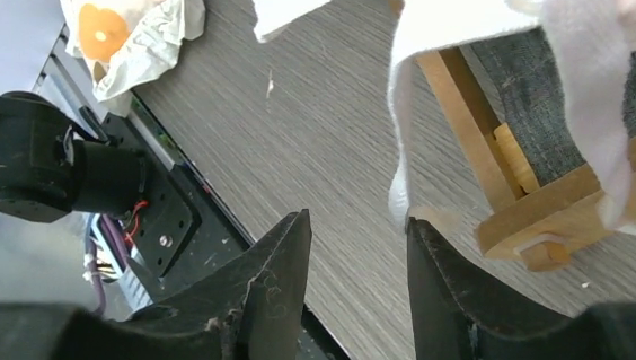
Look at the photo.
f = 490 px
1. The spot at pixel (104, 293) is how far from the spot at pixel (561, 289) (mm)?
It's about 424 millimetres.
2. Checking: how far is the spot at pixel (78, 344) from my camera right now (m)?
About 0.038 metres.
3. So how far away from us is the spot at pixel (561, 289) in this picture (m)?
It's about 0.237 metres away.
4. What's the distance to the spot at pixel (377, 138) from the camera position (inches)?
The camera is 12.8 inches from the spot at pixel (377, 138).
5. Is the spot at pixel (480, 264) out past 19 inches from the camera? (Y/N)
N.
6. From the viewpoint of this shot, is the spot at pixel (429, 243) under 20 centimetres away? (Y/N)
Y.
